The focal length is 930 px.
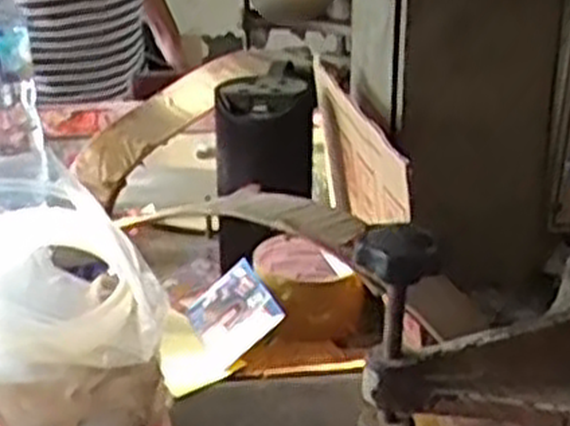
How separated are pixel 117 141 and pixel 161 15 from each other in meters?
1.099

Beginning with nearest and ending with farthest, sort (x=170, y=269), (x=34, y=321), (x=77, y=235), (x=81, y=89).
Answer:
(x=34, y=321) < (x=77, y=235) < (x=170, y=269) < (x=81, y=89)

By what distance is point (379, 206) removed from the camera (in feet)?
1.959

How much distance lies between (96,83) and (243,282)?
0.952 metres

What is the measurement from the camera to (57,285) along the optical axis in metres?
0.481

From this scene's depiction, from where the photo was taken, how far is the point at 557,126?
61.4 centimetres

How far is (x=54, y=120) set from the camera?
1192mm

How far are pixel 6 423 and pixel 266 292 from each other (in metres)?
0.231

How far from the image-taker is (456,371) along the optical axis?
376 mm

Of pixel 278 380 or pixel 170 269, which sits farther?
pixel 170 269

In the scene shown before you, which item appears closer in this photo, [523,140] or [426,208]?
[523,140]

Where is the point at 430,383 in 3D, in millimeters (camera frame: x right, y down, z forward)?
(59, 70, 375)

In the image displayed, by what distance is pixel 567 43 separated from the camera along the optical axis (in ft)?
1.970

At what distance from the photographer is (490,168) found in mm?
668

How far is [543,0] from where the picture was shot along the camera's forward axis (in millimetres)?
600

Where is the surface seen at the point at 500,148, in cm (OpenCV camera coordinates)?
(15.1, -4.5, 65.3)

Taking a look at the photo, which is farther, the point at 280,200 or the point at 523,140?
the point at 523,140

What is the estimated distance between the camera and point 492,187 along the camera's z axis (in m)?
0.673

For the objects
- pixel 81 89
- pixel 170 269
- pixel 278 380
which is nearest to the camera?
pixel 278 380

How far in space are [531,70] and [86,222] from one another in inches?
12.45

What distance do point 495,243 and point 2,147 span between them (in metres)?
0.447

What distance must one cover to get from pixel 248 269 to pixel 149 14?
1.219 metres

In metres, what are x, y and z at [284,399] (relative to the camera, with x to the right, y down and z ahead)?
(0.000, 0.118, 0.584)
